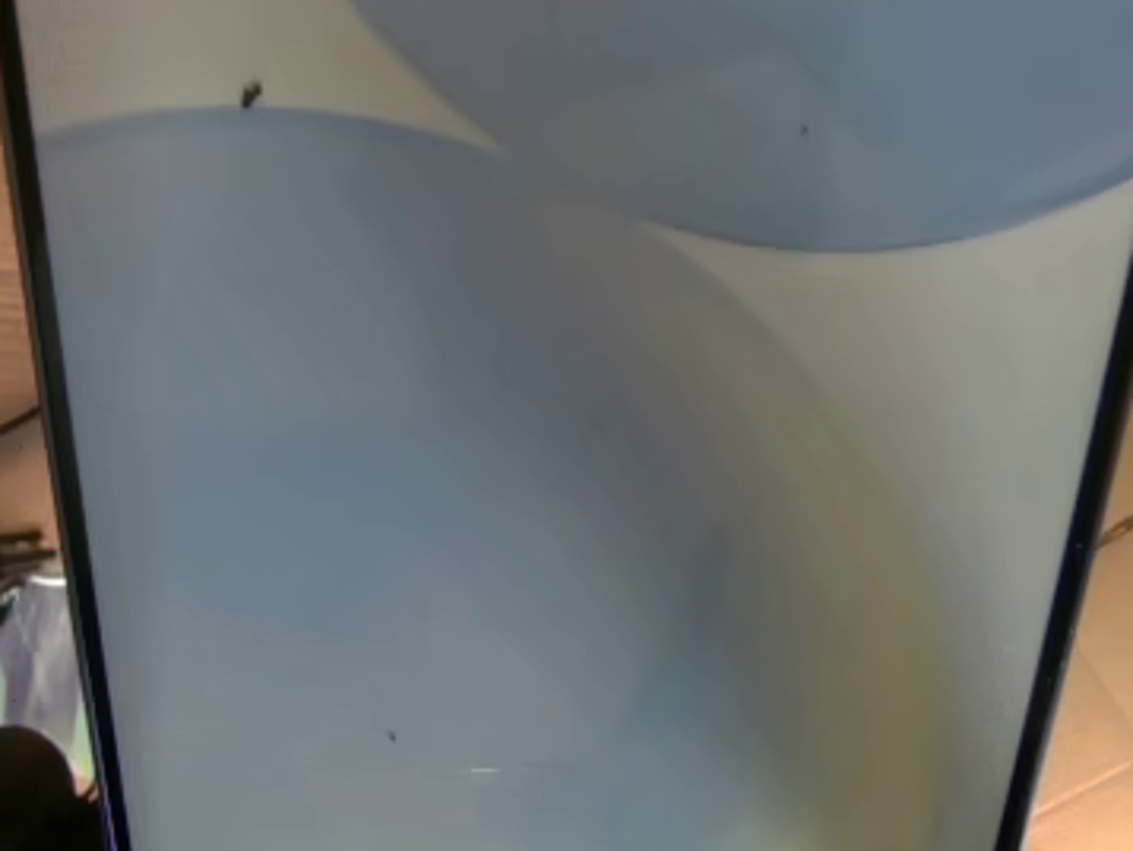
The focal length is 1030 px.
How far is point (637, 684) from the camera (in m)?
0.081
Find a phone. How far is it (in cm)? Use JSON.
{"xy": [590, 308], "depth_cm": 7.1}
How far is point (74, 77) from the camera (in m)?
0.065
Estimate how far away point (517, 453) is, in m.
0.075
